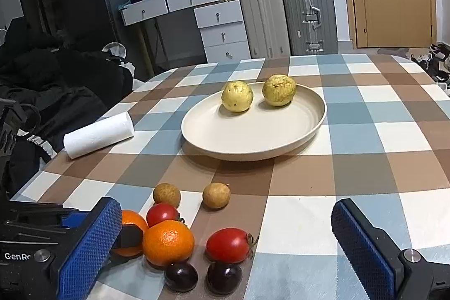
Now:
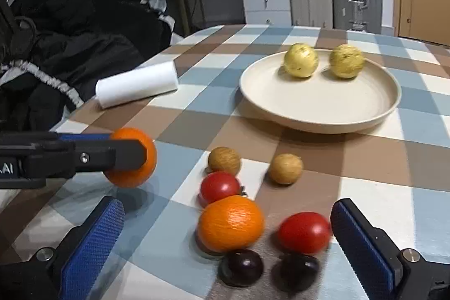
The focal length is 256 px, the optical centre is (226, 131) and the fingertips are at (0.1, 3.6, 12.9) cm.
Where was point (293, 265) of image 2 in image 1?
[216, 271]
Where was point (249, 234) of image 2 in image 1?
[178, 248]
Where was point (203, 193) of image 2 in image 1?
[147, 221]
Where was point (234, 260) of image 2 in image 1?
[170, 270]
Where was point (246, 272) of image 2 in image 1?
[181, 279]
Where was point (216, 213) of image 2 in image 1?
[151, 234]
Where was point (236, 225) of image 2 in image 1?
[167, 242]
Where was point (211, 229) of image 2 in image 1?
[149, 247]
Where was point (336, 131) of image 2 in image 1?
[264, 157]
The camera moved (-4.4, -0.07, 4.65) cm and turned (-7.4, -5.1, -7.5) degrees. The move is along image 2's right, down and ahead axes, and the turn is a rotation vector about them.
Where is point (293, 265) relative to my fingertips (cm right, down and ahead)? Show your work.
Same point in image 1: (216, 271)
Lens distortion: too large to triangulate
Depth by eye ≈ 12.5 cm
Right of the camera ≈ 3.7 cm
Down from the camera ≈ 7.4 cm
From the fingertips = (right, down, depth) - fingertips = (3.7, 7.4, 12.5) - (0.1, 3.6, 12.9) = (3.6, 3.8, -0.4) cm
Between the fingers? no
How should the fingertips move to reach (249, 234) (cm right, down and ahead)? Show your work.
Same point in image 1: (178, 248)
Lens distortion: too large to triangulate
Depth by eye ≈ 14.6 cm
Right of the camera ≈ 1.4 cm
Down from the camera ≈ 6.2 cm
From the fingertips = (right, down, depth) - fingertips = (1.4, 6.2, 14.6) - (0.1, 3.6, 12.9) = (1.3, 2.6, 1.7) cm
Between the fingers? no
